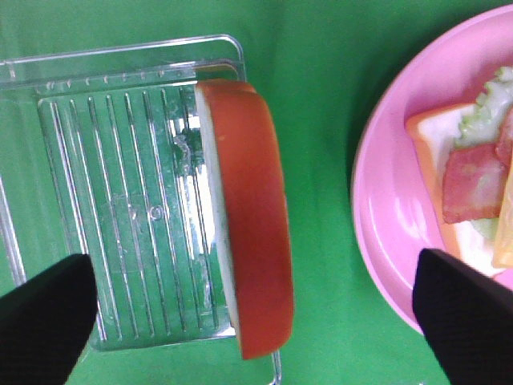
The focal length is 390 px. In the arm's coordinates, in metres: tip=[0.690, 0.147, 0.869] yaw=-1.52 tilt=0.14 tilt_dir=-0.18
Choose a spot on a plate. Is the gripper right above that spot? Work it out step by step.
Plate: at (396, 224)
Spot straight below the gripper: (254, 279)
Offset right in the image ≈ 0.098 m
Offset up in the image ≈ -0.027 m (measured parallel to the ground, though from here the point appears above the landing spot)
Image right, in the arm's axes = (cos(yaw), sin(yaw)) = (cos(-1.52), sin(-1.52)) = (0.051, -0.999)
Image up, in the arm's axes = (-sin(yaw), cos(yaw)) = (0.999, 0.051)
Move = offset right × image right + offset up × image up = 0.098 × (0.051, -0.999) + (-0.027) × (0.999, 0.051) = (-0.022, -0.099) m
Target = tip + move = (0.690, 0.147) + (-0.022, -0.099) = (0.668, 0.048) m
Length of the move = √((-0.022)² + (-0.099)²) = 0.101 m
Lined up (within 0.02 m)? 0.101 ≥ 0.02, so no
